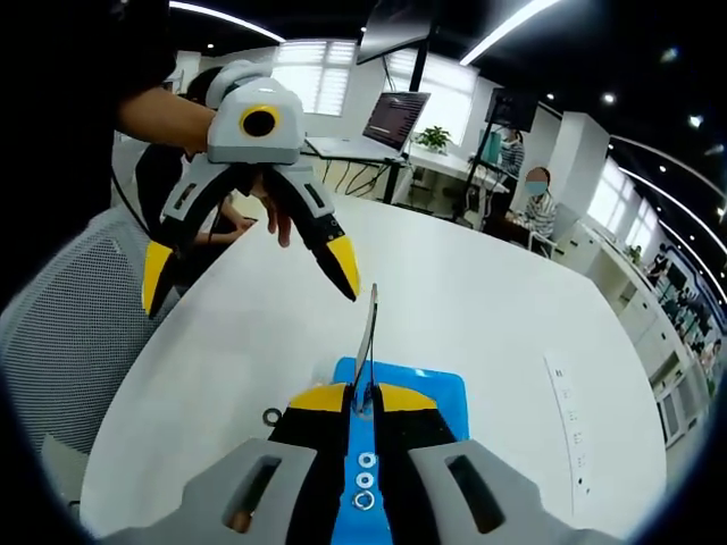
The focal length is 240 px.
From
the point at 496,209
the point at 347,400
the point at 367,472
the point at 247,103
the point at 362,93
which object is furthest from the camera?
the point at 362,93

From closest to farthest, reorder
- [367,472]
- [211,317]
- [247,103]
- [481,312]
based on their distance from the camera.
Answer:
[247,103] < [367,472] < [211,317] < [481,312]

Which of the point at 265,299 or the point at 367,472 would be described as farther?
the point at 265,299

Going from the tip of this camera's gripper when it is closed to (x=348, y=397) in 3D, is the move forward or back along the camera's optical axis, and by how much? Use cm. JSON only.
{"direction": "back", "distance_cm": 3.0}

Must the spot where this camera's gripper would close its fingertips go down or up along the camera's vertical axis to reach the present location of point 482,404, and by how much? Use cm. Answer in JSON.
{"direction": "down", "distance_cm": 9.3}

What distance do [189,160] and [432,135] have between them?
110.81 inches

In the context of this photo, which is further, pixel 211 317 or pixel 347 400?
pixel 211 317

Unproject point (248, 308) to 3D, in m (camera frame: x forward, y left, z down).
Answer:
(0.284, 0.152, 0.039)

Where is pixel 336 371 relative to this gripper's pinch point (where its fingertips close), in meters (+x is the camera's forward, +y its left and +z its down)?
(0.069, 0.028, 0.019)

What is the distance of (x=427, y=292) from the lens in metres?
0.388

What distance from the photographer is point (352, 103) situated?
3.225 metres

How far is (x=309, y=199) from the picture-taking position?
18.3 centimetres

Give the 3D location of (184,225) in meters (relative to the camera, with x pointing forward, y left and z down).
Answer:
(0.128, 0.124, -0.036)

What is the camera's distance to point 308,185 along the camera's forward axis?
18.7 cm

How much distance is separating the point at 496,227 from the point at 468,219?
384 mm

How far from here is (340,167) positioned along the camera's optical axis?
305.5 centimetres

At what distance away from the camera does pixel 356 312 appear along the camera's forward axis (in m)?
0.321

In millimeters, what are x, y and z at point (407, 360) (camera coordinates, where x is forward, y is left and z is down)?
(276, -51, 100)

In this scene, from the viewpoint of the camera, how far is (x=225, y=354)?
225mm

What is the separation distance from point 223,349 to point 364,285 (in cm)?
22.2

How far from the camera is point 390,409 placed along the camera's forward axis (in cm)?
8.4

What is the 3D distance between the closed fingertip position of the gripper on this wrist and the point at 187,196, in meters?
0.178

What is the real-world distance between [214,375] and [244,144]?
0.222 m

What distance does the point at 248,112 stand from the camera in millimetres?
123

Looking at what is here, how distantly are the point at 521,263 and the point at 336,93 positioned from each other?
13.447 ft

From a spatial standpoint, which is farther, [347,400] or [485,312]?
[485,312]

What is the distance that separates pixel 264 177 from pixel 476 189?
2196 millimetres
